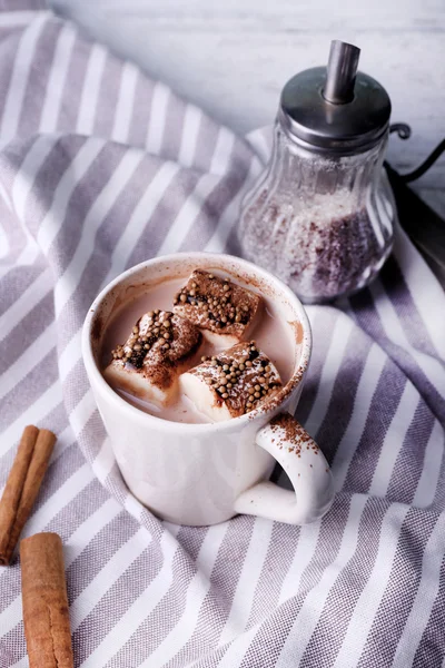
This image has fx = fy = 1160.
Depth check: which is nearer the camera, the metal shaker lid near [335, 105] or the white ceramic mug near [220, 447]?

I'd say the white ceramic mug.

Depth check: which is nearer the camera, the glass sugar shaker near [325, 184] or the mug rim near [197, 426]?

I'd say the mug rim.

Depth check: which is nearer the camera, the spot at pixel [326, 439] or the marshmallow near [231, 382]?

I'd say the marshmallow near [231, 382].

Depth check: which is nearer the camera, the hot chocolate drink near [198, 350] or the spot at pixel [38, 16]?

I'd say the hot chocolate drink near [198, 350].

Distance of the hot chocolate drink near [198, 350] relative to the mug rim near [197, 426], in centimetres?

Best guess: 4.8 centimetres.

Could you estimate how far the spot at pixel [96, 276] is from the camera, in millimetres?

It's 560 millimetres away.

